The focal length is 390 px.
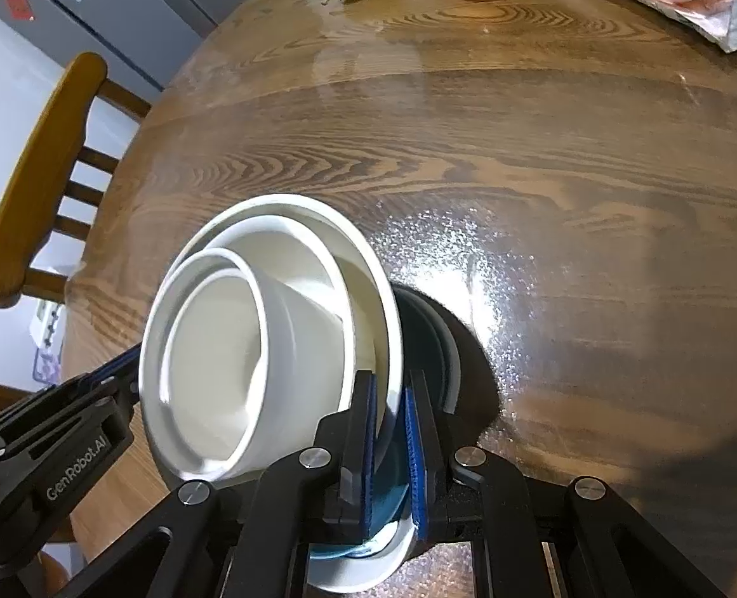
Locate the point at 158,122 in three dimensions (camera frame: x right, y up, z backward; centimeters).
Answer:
(-27.0, 22.0, -40.9)

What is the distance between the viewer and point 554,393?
153mm

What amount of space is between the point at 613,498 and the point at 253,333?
148mm

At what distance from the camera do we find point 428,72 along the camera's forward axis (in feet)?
0.77

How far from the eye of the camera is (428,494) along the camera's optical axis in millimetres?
71

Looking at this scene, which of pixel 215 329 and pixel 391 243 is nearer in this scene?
pixel 215 329

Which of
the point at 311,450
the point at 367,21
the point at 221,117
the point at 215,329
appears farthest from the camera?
the point at 221,117

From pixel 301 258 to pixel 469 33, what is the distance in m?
0.22

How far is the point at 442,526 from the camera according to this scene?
66mm

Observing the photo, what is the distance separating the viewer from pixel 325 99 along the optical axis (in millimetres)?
270

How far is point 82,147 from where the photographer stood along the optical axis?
469 millimetres

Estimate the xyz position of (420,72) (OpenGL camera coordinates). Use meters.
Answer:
(0.035, 0.157, -0.238)

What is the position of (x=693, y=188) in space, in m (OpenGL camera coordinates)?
(0.165, 0.054, -0.142)

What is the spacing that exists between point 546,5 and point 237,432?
1.115 feet

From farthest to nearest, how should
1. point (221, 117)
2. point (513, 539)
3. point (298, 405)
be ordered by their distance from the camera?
point (221, 117) → point (298, 405) → point (513, 539)

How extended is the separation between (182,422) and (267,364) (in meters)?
0.07

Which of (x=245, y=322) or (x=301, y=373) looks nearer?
(x=301, y=373)

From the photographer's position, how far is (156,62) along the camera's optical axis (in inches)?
40.72

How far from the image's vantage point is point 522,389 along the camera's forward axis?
160mm

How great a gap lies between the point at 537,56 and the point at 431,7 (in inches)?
4.65

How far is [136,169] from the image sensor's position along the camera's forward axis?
39.5 cm

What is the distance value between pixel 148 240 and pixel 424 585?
1.145ft

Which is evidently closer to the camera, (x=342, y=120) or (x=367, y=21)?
(x=342, y=120)
